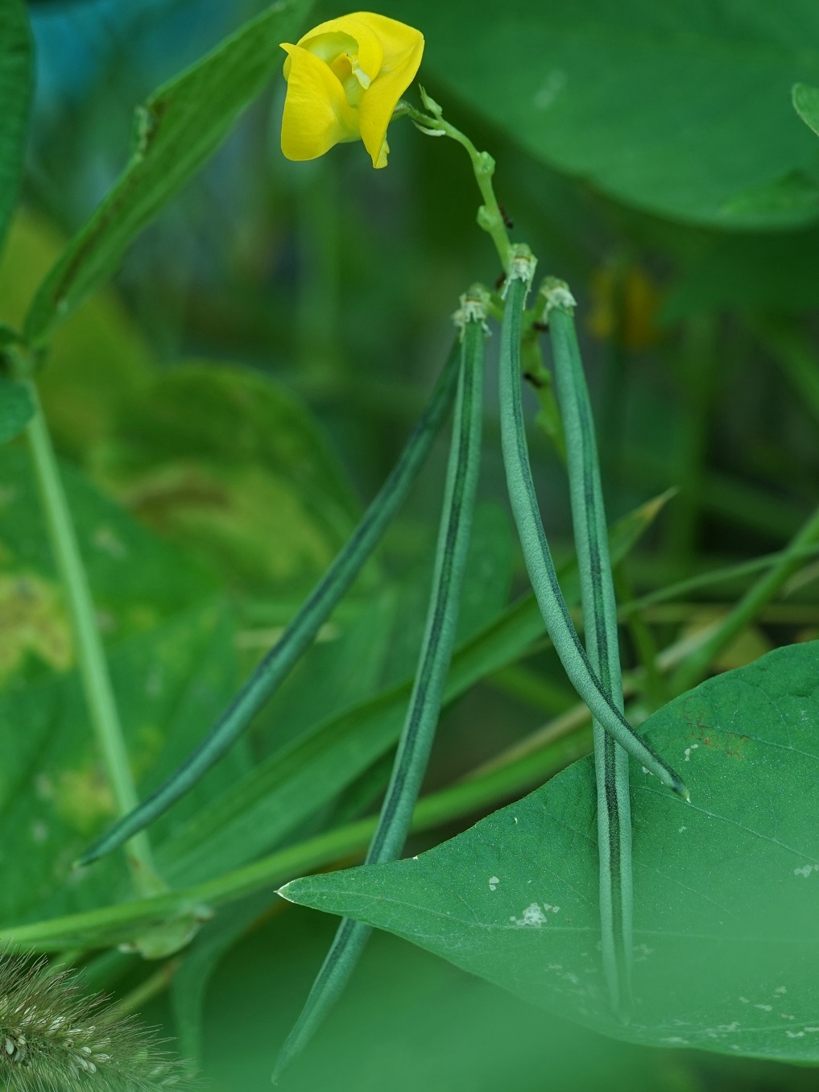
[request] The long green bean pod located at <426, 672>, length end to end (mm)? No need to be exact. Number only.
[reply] 93
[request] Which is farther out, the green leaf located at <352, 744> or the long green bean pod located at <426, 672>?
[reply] green leaf
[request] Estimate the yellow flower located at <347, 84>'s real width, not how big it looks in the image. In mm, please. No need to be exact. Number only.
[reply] 19
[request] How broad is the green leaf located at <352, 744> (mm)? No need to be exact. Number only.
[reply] 8
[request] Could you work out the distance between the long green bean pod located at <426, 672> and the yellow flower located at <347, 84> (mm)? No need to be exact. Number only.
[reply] 66
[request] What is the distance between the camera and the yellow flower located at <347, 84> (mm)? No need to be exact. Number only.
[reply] 180
